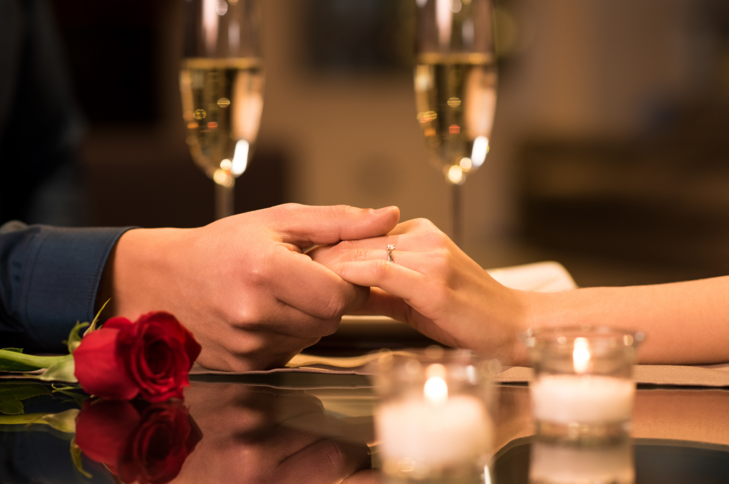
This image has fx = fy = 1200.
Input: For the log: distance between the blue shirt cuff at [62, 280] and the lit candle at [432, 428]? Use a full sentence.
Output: Between the blue shirt cuff at [62, 280] and the lit candle at [432, 428], the distance is 39 cm.
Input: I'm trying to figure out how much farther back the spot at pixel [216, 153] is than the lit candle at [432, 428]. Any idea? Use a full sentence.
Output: The depth of the spot at pixel [216, 153] exceeds that of the lit candle at [432, 428] by 43 cm.
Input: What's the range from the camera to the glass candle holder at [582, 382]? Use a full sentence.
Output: The camera is separated from the glass candle holder at [582, 382] by 57 cm.
